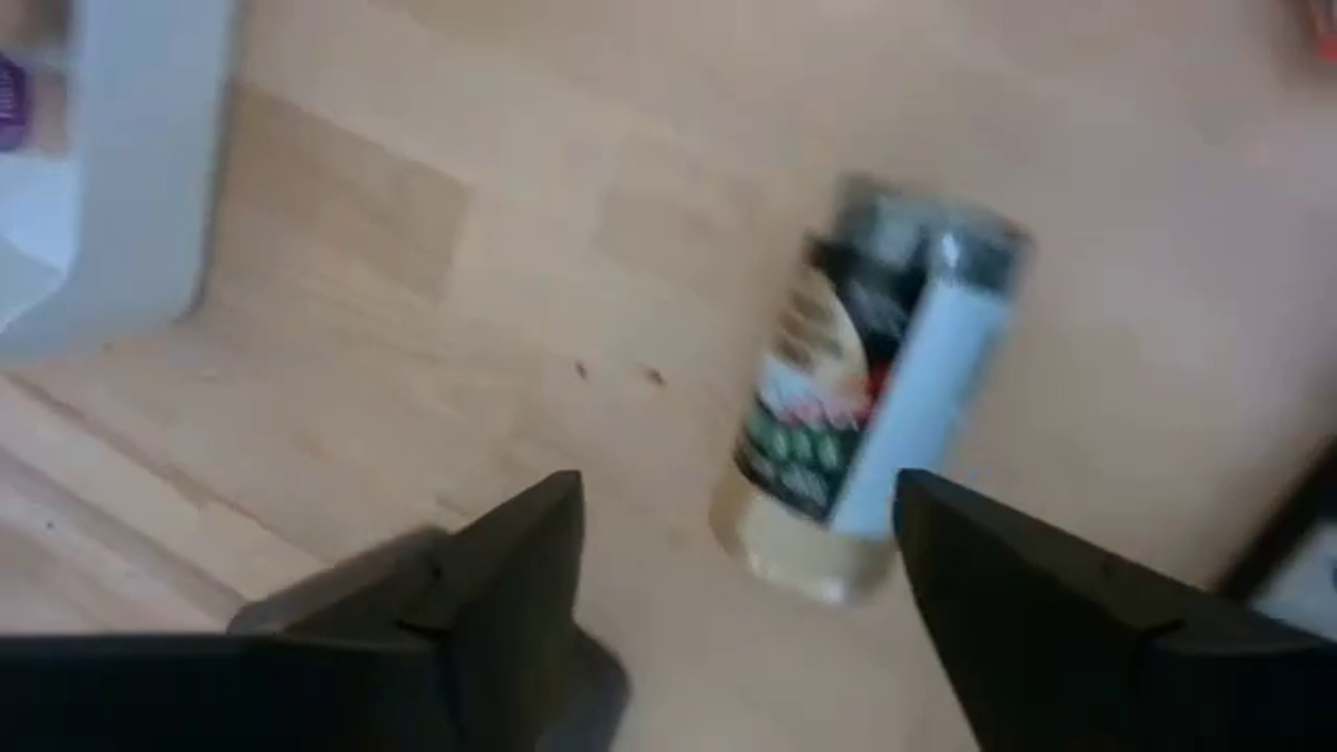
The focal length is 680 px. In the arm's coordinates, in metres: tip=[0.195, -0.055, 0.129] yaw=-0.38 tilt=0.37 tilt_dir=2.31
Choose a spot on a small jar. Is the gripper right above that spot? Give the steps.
Small jar: pixel (868, 418)
Where the gripper would land: (804, 400)
Gap right in the image ≈ 0.016 m
Gap up in the image ≈ -0.004 m
Image right, in the arm's axes = (cos(yaw), sin(yaw)) = (cos(-0.38), sin(-0.38)) = (0.929, -0.371)
Image up, in the arm's axes = (-sin(yaw), cos(yaw)) = (0.371, 0.929)
Move = gap right · image right + gap up · image up = 0.016 · (0.929, -0.371) + (-0.004) · (0.371, 0.929) = (0.013, -0.010) m
Target = tip + move = (0.195, -0.055) + (0.013, -0.010) = (0.208, -0.065) m
Length of the move = √(0.013² + (-0.010)²) = 0.016 m
Lined up (within 0.02 m)? 0.016 < 0.02, so yes
